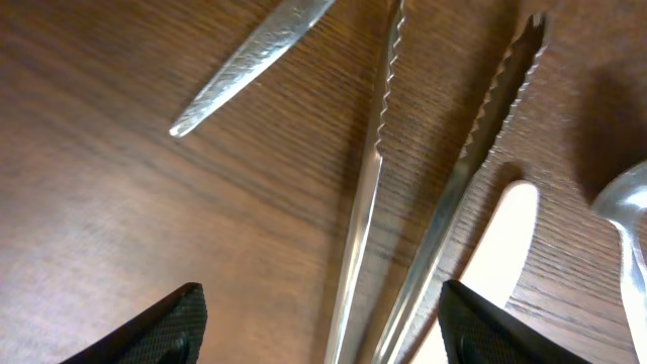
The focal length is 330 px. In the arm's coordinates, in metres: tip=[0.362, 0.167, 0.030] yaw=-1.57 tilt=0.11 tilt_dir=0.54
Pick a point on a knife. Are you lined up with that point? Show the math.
Knife: pixel (497, 262)
Spot straight below the gripper: (329, 233)
Gap right in the image ≈ 0.068 m
Gap up in the image ≈ -0.010 m
Image right, in the arm's axes = (cos(yaw), sin(yaw)) = (cos(-1.57), sin(-1.57)) = (0.001, -1.000)
Image up, in the arm's axes = (-sin(yaw), cos(yaw)) = (1.000, 0.001)
Move = gap right × image right + gap up × image up = 0.068 × (0.001, -1.000) + (-0.010) × (1.000, 0.001) = (-0.010, -0.068) m
Target = tip + move = (0.362, 0.167) + (-0.010, -0.068) = (0.352, 0.099) m
Distance to move = √((-0.010)² + (-0.068)²) = 0.069 m
Lined up (within 0.02 m)? 0.069 ≥ 0.02, so no
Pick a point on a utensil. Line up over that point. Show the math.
Utensil: pixel (295, 15)
Spot straight below the gripper: (329, 233)
Gap right in the image ≈ -0.011 m
Gap up in the image ≈ 0.078 m
Image right, in the arm's axes = (cos(yaw), sin(yaw)) = (cos(-1.57), sin(-1.57)) = (0.001, -1.000)
Image up, in the arm's axes = (-sin(yaw), cos(yaw)) = (1.000, 0.001)
Move = gap right × image right + gap up × image up = -0.011 × (0.001, -1.000) + 0.078 × (1.000, 0.001) = (0.078, 0.011) m
Target = tip + move = (0.362, 0.167) + (0.078, 0.011) = (0.440, 0.178) m
Distance to move = √(0.078² + 0.011²) = 0.079 m
Already lined up (within 0.02 m)? 0.079 ≥ 0.02, so no
